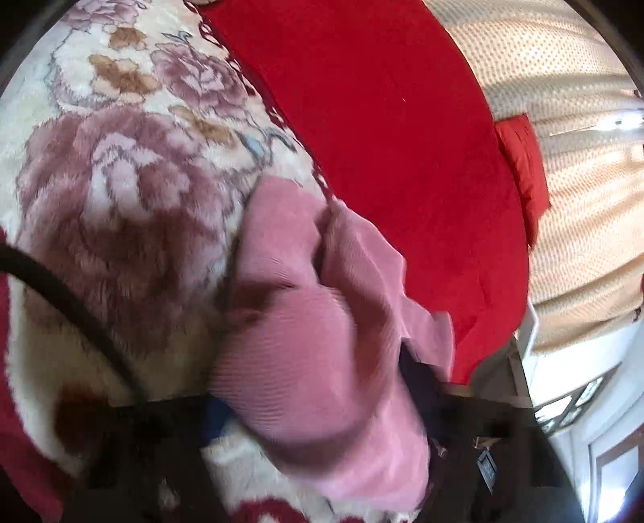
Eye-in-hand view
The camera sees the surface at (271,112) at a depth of 283 mm.
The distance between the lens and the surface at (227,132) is 189 mm.
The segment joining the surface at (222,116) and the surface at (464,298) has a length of 645 mm.
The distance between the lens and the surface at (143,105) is 112 mm.
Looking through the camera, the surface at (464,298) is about 571 mm away.
